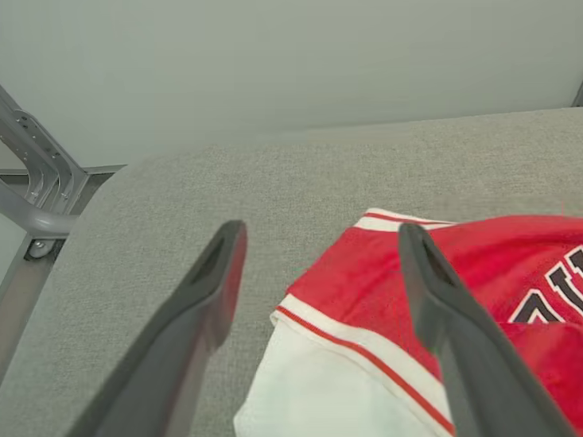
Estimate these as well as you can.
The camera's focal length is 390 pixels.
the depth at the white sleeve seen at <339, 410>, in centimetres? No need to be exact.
roughly 20 centimetres
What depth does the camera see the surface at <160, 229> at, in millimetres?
roughly 338 millimetres
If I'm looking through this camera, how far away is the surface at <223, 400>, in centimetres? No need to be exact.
roughly 23 centimetres
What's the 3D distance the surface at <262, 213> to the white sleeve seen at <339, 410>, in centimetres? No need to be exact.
roughly 16 centimetres
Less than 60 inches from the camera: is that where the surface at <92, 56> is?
yes
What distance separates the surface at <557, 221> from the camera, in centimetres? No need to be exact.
roughly 23 centimetres
